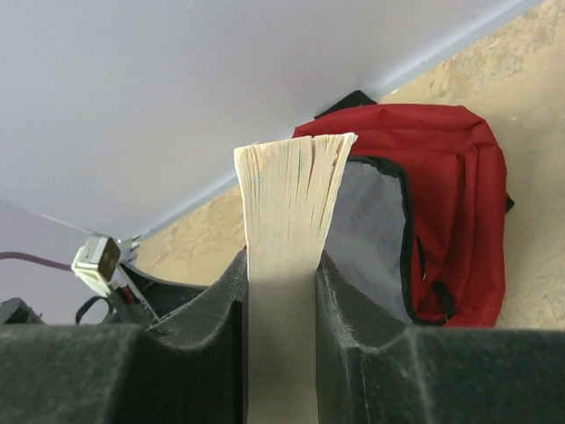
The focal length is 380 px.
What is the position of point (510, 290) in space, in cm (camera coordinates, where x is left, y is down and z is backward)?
(-22.0, 7.5, -36.3)

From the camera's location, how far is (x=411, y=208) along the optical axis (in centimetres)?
36.3

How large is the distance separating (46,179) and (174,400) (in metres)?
0.874

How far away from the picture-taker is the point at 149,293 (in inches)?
14.85

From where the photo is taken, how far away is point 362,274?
15.93 inches

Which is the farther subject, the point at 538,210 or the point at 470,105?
the point at 470,105

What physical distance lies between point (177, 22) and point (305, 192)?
49.3cm

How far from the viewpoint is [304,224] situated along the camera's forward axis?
115 mm

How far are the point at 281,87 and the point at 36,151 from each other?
1.542 ft

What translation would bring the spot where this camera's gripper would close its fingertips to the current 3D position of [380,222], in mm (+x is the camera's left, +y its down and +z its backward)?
(-104, -7, -258)

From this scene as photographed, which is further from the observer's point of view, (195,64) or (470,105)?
(195,64)

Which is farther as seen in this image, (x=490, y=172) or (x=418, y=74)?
(x=418, y=74)

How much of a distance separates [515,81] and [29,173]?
84.5 centimetres

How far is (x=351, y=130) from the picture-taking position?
49.6 centimetres

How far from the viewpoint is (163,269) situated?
0.820m

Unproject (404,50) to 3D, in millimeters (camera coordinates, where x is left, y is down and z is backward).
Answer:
(-180, -237, -564)

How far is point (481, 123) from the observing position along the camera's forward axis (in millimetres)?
381

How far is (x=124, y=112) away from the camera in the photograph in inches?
25.25

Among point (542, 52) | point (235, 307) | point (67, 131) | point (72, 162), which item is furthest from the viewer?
point (72, 162)

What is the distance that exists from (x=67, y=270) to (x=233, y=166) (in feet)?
1.546

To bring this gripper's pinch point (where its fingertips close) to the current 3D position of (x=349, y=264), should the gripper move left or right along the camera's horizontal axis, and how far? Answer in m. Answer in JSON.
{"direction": "right", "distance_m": 0.072}

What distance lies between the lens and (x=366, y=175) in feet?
1.487

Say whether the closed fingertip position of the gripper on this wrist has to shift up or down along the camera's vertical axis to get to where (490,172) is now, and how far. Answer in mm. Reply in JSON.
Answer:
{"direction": "up", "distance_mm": 56}

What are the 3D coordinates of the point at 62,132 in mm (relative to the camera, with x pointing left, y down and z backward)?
(385, -139, -672)

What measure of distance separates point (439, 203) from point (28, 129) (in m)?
0.671

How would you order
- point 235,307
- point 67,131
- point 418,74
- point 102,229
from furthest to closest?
point 102,229
point 67,131
point 418,74
point 235,307

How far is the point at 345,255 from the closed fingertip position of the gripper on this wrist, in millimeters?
284
